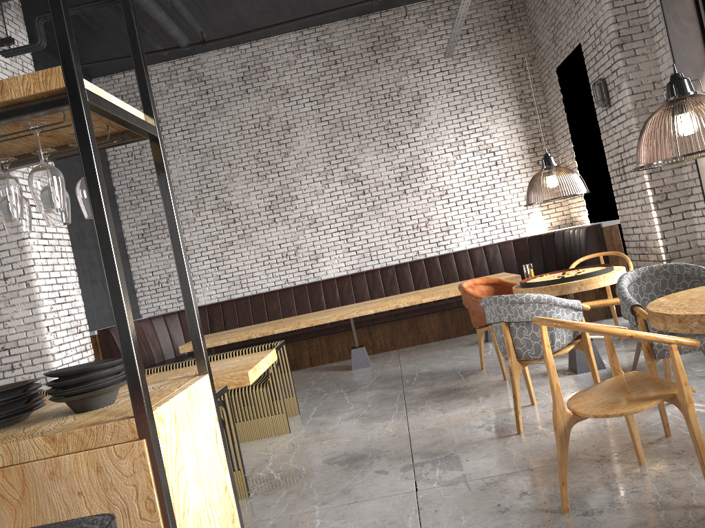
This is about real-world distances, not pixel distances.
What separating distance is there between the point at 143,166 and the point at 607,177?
22.7 feet

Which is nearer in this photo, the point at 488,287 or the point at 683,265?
the point at 683,265

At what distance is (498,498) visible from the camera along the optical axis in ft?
10.1

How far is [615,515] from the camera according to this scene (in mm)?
2677

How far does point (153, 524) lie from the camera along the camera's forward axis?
1660 mm

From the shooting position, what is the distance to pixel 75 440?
1679 millimetres

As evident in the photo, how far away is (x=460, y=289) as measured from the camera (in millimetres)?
5778

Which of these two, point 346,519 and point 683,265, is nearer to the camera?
point 346,519

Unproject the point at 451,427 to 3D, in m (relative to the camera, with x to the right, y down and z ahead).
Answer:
(0.71, 1.28, 4.41)

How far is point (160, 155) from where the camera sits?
226 centimetres

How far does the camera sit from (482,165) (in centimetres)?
932

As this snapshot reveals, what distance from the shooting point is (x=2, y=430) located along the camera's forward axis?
196 centimetres

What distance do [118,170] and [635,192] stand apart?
24.4ft

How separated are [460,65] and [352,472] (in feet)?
23.3

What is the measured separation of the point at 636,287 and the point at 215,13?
21.9 ft

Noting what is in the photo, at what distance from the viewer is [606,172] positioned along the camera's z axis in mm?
8460

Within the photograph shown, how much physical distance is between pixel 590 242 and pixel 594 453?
440cm

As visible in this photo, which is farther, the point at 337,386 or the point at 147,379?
the point at 337,386

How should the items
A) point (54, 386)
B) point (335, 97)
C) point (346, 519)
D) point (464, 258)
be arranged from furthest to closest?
point (335, 97), point (464, 258), point (346, 519), point (54, 386)

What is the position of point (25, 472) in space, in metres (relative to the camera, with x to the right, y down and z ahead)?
(-0.90, 0.61, 1.68)

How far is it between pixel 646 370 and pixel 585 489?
2.18 metres

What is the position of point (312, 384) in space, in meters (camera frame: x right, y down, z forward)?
(-0.47, 1.57, 7.17)

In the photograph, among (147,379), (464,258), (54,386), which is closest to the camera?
(54,386)
